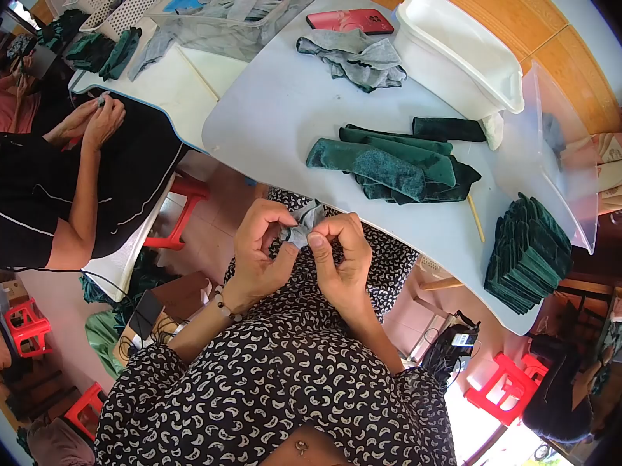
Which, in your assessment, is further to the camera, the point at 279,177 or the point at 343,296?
the point at 279,177

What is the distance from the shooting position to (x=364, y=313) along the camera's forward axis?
0.304 meters

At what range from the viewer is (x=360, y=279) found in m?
0.273

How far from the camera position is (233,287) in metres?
0.287

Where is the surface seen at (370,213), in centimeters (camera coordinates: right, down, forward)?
(8.4, -2.8, 33.5)

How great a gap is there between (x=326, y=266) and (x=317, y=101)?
24.4cm

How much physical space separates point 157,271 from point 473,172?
3.943 feet

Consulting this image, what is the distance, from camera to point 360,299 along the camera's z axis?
0.952 ft

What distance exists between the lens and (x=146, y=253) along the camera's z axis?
3.057 ft

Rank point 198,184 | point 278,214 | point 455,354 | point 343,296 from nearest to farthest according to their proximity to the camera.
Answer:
point 278,214 < point 343,296 < point 455,354 < point 198,184

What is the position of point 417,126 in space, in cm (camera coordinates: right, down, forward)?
(17.0, -16.6, 32.3)

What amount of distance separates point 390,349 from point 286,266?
0.232 meters

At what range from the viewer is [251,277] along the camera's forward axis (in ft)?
0.859

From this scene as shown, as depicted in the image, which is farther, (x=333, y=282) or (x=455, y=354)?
(x=455, y=354)

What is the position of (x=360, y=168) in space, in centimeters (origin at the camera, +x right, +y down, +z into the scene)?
(6.4, -8.2, 29.4)

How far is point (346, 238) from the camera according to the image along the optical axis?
0.863ft

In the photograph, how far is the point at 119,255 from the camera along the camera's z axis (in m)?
0.569

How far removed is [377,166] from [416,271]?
89.5 centimetres

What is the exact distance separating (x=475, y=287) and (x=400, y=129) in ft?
0.999

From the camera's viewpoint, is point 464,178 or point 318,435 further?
point 464,178

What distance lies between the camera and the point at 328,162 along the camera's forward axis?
1.028 feet

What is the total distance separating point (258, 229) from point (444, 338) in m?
0.841

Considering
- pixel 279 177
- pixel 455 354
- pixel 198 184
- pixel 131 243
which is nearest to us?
pixel 279 177
